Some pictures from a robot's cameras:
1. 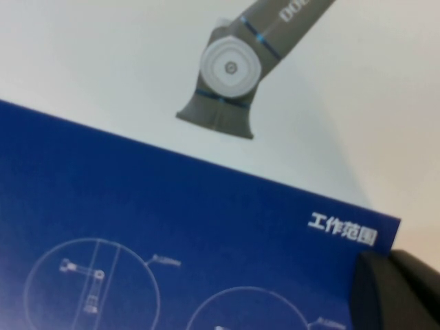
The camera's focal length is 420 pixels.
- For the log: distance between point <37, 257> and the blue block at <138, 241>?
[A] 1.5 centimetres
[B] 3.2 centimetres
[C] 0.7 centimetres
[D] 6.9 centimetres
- [B] 3.2 centimetres
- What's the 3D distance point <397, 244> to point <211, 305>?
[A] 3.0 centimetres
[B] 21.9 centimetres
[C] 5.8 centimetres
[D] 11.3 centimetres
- [C] 5.8 centimetres
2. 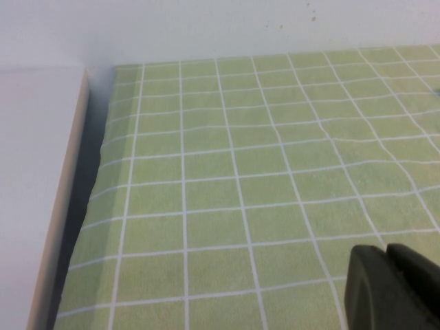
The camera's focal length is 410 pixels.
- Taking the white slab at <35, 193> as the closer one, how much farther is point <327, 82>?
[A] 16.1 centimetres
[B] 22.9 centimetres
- [A] 16.1 centimetres
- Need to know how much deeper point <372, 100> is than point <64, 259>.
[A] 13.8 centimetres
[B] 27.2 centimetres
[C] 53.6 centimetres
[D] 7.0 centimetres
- [A] 13.8 centimetres
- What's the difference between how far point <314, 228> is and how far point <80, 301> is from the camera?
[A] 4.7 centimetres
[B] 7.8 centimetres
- [A] 4.7 centimetres
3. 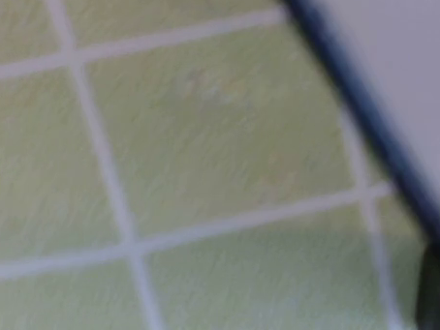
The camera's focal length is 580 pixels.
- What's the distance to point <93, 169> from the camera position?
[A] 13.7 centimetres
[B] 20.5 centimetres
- [A] 13.7 centimetres
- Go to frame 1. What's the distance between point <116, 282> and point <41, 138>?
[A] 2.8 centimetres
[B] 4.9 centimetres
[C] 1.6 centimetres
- [B] 4.9 centimetres
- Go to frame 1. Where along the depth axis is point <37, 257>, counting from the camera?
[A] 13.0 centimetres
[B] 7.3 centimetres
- [A] 13.0 centimetres
